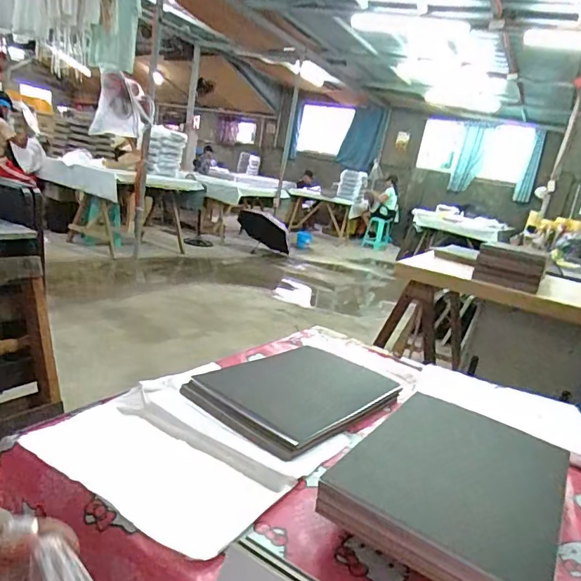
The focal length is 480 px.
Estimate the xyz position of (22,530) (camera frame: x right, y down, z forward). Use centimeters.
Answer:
(-16.1, 14.4, 27.7)

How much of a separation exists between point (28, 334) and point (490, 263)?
184.0cm

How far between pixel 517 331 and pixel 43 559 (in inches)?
82.73

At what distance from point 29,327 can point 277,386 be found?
1.313 metres

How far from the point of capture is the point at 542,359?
6.521 feet

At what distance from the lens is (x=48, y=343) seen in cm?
181.2

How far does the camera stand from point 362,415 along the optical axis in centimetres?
87.8

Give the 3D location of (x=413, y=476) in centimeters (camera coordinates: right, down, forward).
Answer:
(15.8, 23.9, 60.6)

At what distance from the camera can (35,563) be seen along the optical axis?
0.845ft

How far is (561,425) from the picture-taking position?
932 millimetres

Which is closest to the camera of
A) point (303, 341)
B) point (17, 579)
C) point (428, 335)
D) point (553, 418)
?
point (17, 579)

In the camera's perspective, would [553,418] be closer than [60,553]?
No

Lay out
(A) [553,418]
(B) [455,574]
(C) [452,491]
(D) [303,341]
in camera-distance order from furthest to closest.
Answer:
(D) [303,341]
(A) [553,418]
(C) [452,491]
(B) [455,574]

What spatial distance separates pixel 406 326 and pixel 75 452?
7.876 ft

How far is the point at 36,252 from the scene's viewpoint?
5.863ft

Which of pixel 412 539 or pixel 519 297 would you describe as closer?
pixel 412 539

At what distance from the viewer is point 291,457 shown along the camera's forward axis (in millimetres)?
714

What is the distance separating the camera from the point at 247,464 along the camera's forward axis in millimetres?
671

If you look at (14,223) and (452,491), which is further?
(14,223)

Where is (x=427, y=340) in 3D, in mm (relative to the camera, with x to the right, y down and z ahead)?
(818, 301, 2856)

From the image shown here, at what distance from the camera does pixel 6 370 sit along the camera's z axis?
176.3cm

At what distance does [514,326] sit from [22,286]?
198.6cm

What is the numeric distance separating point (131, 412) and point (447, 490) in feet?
1.570
